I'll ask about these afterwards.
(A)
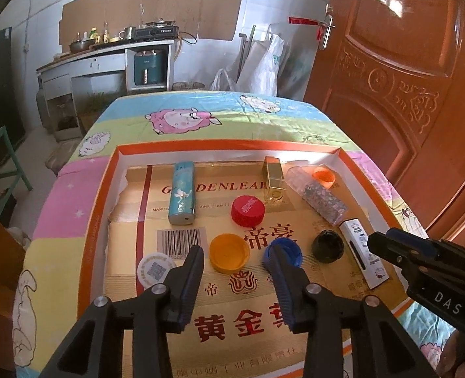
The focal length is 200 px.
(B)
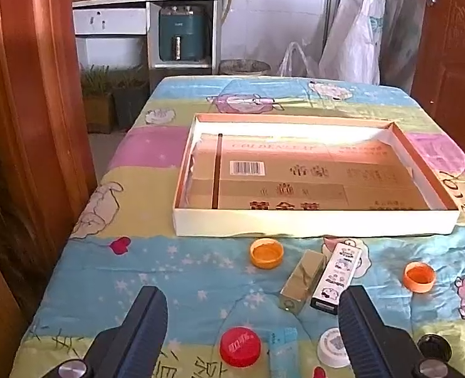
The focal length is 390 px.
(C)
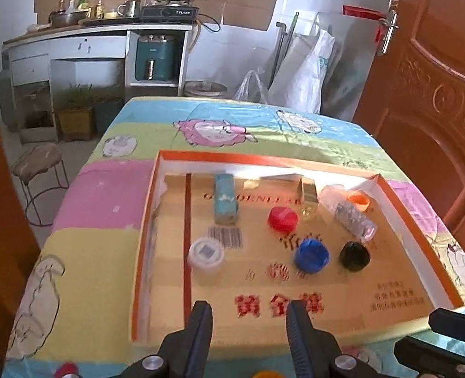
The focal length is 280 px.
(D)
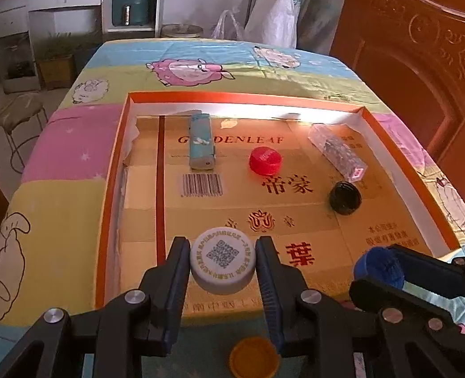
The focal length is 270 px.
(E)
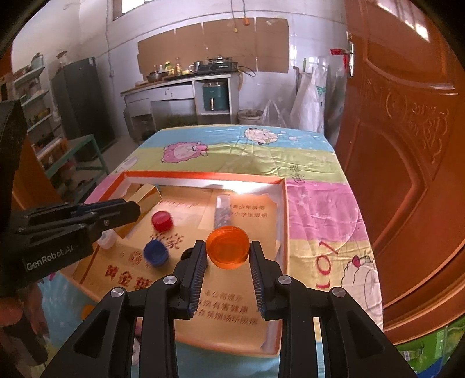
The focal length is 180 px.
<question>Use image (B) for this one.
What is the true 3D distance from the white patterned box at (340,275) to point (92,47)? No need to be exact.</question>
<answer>213 cm</answer>
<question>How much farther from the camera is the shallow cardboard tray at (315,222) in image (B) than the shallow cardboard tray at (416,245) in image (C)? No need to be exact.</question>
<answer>9 cm</answer>
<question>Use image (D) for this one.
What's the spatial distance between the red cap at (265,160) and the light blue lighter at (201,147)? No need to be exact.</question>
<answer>6 cm</answer>
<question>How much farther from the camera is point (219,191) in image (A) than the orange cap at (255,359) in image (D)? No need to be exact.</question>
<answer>7 cm</answer>
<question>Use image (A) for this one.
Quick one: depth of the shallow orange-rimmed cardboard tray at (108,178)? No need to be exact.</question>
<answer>17 cm</answer>
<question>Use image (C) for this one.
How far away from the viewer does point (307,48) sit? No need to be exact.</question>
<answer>133 cm</answer>
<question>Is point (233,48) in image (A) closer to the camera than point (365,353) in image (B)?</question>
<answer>no</answer>
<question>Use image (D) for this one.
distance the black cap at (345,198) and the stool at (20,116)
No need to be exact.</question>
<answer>117 cm</answer>
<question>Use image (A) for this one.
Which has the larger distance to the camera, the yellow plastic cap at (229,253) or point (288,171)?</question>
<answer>point (288,171)</answer>
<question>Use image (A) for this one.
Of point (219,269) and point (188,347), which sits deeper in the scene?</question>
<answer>point (219,269)</answer>
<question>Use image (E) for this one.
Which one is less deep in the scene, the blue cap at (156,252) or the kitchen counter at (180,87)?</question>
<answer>the blue cap</answer>
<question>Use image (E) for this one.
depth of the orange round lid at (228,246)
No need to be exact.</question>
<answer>12 cm</answer>
